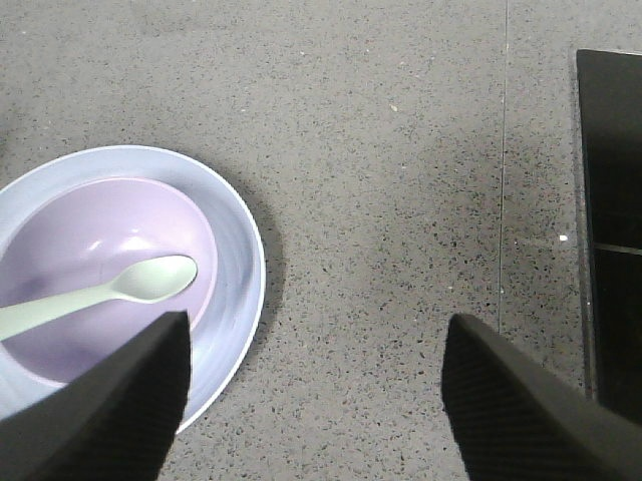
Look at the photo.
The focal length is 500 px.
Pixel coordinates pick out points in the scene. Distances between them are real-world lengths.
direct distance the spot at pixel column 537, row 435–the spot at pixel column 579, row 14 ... 506 millimeters.
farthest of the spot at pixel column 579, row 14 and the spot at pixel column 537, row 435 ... The spot at pixel column 579, row 14.
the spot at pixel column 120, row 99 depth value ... 438 millimeters.
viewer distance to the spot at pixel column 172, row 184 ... 370 millimeters.
